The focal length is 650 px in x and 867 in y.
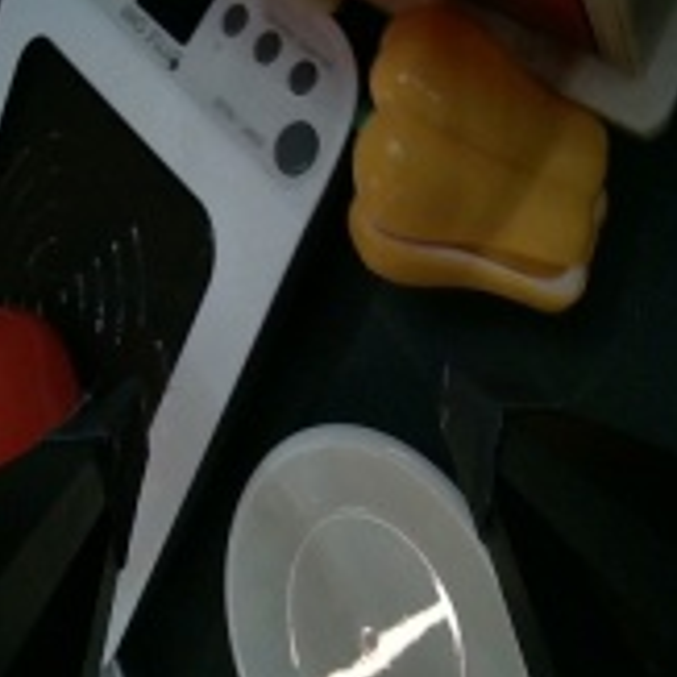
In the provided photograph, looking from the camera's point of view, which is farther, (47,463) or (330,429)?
(330,429)

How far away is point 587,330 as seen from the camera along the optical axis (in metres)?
0.175

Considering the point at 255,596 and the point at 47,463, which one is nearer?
the point at 47,463

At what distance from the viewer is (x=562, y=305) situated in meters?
0.163

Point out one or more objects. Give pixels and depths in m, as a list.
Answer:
- white scale (147, 114): 0.208 m

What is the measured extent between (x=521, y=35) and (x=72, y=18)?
0.153m

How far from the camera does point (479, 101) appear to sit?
0.503ft

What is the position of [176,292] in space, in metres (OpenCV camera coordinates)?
(-0.051, -0.011, 0.201)

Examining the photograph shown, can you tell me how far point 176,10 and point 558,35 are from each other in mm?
116

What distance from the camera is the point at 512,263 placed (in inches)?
6.40

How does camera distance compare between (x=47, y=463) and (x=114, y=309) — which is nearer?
(x=47, y=463)

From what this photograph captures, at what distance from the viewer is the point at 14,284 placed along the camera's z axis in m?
0.240

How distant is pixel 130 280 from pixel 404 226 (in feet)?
0.326

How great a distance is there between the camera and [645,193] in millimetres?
170

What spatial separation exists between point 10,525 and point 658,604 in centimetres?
8.3

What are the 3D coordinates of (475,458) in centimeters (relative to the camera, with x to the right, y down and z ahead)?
(2.7, 1.8, 13.3)

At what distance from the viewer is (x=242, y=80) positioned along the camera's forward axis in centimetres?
19.5

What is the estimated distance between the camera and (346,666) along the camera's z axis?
195 millimetres
